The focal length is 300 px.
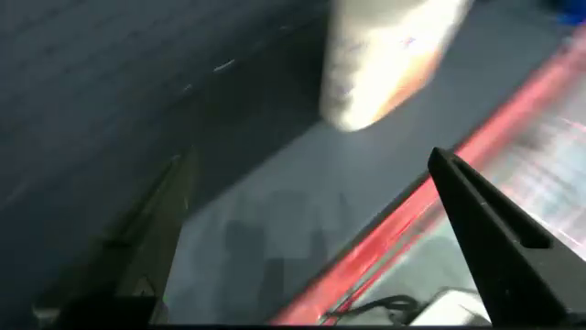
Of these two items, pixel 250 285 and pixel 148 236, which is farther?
pixel 250 285

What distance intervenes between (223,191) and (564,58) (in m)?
0.47

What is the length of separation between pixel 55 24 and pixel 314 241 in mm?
328

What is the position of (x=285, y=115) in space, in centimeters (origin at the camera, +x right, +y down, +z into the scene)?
(-0.9, -6.9, 38.9)

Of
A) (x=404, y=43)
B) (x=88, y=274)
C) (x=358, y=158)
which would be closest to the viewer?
(x=88, y=274)

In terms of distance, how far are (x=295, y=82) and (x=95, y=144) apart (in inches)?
10.67

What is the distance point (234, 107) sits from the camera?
405mm

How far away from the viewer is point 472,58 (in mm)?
402

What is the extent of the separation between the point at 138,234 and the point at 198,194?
0.28 m

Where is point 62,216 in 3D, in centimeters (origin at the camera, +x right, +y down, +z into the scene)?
(-26.8, 5.6, 34.8)

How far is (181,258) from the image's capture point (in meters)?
0.31

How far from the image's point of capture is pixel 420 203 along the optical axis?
1.096 feet

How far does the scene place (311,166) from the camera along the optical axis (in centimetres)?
35.0

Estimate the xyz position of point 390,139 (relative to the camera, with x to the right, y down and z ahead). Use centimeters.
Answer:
(11.5, -3.4, 35.2)

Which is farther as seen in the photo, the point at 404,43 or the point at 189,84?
the point at 189,84

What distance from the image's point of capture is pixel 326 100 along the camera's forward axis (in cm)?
35.4

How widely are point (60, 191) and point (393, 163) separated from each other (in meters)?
0.40

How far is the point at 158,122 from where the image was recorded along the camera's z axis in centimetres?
40.7

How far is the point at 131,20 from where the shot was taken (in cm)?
32.4

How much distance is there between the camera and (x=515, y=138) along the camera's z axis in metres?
0.38

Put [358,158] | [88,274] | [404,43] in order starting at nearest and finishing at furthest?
[88,274], [404,43], [358,158]

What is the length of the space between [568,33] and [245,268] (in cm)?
52.3
